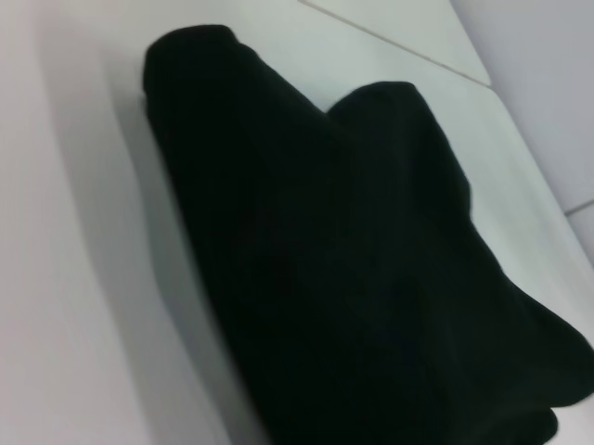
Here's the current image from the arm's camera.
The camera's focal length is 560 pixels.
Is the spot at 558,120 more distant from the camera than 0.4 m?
Yes
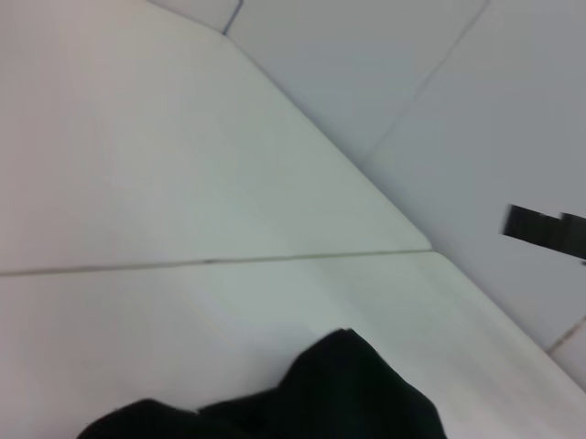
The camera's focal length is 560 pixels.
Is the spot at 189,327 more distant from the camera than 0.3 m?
Yes
